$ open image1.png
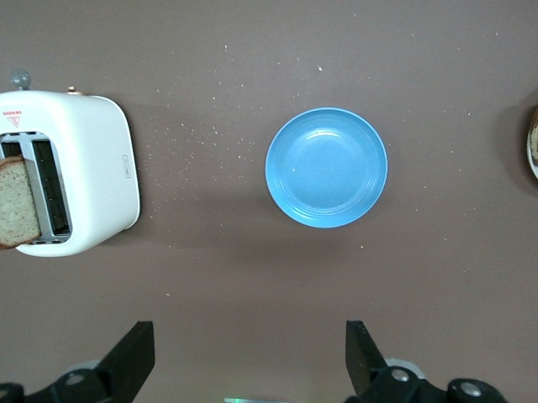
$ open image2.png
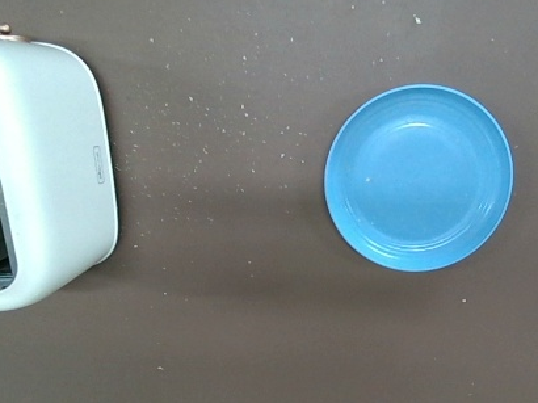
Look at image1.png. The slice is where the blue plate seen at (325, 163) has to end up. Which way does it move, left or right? Left.
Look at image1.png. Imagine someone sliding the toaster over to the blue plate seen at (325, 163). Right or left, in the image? Right.
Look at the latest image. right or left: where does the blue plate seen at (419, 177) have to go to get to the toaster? Left.
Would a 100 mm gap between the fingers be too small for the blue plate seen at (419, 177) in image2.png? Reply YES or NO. YES.
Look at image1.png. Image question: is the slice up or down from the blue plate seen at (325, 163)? Down.
